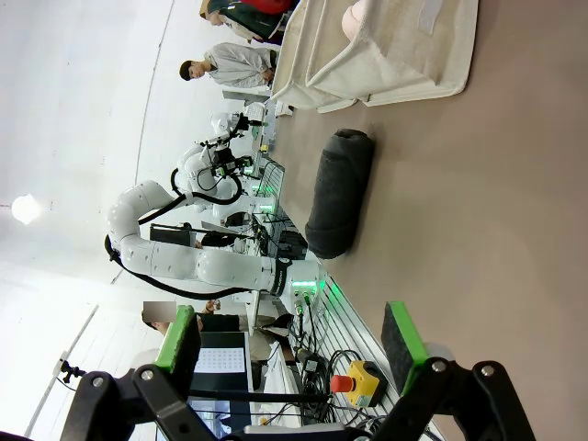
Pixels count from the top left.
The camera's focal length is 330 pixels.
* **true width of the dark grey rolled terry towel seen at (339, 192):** 81 millimetres.
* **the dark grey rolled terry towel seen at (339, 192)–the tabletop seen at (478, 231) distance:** 257 millimetres.
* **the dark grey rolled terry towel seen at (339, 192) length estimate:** 214 millimetres.
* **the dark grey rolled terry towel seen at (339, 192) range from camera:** 506 millimetres.
